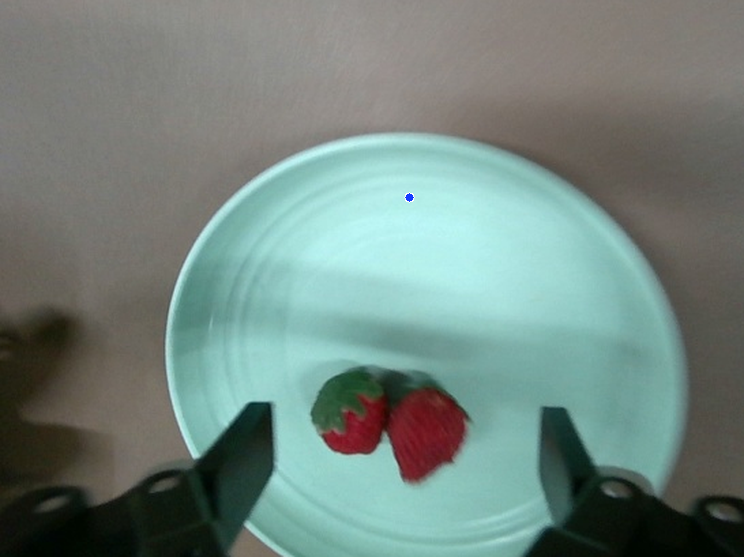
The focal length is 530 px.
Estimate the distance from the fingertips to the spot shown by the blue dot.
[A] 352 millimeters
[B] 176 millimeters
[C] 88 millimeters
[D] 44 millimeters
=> [C] 88 millimeters
